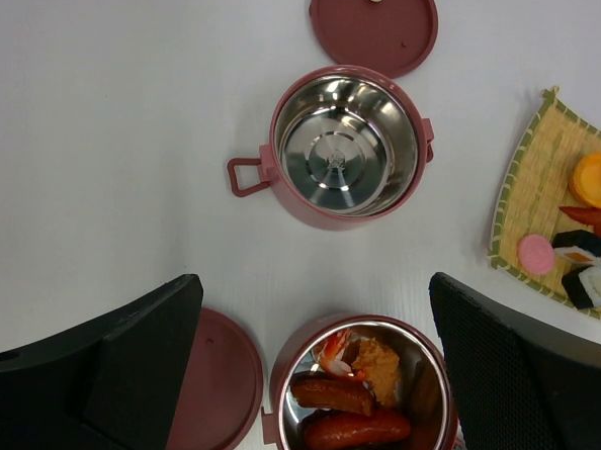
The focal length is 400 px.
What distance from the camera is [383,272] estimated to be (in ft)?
1.326

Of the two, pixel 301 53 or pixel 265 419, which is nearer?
pixel 265 419

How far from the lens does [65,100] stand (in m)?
0.385

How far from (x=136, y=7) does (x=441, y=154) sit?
355mm

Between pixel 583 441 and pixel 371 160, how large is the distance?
36.3 cm

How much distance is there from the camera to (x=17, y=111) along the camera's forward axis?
0.377 metres

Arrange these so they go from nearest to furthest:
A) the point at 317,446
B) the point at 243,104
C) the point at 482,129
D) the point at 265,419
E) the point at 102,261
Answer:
the point at 265,419 < the point at 317,446 < the point at 102,261 < the point at 243,104 < the point at 482,129

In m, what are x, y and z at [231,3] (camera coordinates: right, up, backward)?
(-0.073, 0.235, -0.423)

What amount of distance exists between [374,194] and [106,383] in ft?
1.127

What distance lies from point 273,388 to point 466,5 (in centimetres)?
47.3

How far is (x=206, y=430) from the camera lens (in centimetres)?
35.4

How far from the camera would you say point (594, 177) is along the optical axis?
425mm

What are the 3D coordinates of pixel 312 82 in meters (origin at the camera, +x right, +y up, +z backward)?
(0.011, 0.128, -0.358)

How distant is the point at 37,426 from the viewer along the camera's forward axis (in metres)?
0.065

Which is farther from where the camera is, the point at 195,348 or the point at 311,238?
the point at 311,238

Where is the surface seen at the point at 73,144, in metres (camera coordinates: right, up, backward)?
(-0.216, 0.077, -0.380)

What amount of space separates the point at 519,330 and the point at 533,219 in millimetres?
403

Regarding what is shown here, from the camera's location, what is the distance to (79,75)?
0.390m

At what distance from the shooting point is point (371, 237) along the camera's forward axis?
40.8 cm

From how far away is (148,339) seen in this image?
10.5 cm

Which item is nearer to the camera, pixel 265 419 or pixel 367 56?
pixel 265 419

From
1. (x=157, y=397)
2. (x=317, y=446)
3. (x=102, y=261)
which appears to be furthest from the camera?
(x=102, y=261)

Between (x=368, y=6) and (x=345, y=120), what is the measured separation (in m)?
0.145
